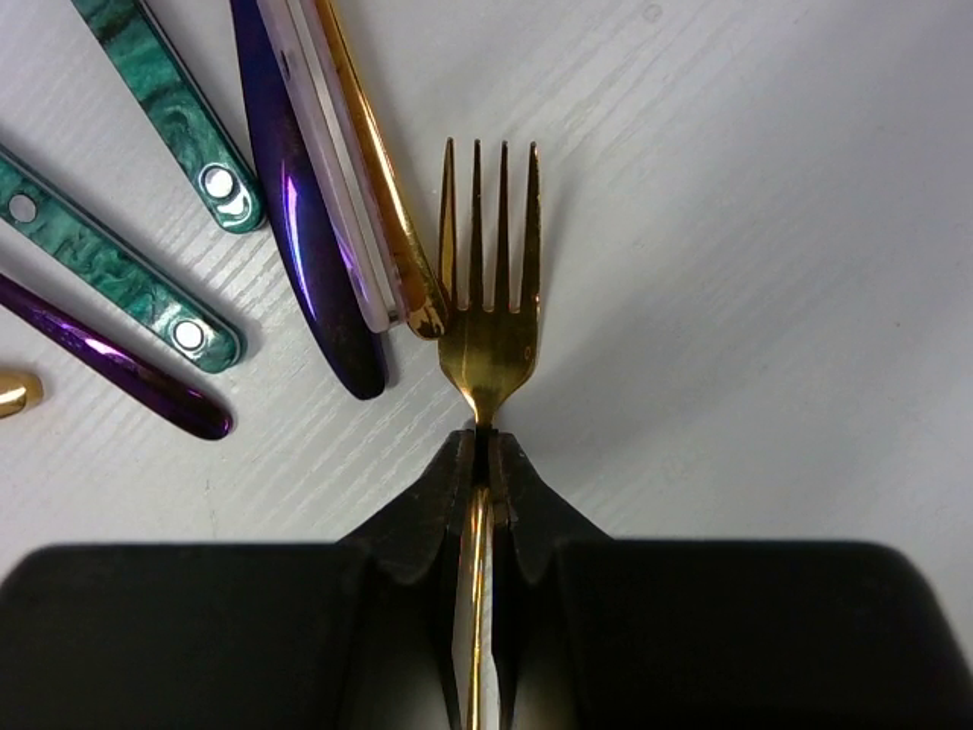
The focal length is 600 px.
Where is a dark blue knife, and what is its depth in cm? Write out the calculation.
Position in the image: (350, 345)
Opposite edges: (235, 38), (366, 399)
Span in the image = sqrt((366 - 235)^2 + (399 - 38)^2) = 384 px
Real span ≈ 8.4 cm
Depth = focal length * real span / span in the image = 600 * 8.4 / 384 = 13.1 cm
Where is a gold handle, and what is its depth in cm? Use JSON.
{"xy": [427, 315], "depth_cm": 13.3}
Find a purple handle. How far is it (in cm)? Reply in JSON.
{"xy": [184, 406], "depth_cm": 14.8}
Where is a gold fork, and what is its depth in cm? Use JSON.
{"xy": [488, 345], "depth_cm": 13.9}
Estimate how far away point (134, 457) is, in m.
0.156
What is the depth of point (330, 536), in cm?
15.9
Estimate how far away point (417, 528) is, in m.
0.085
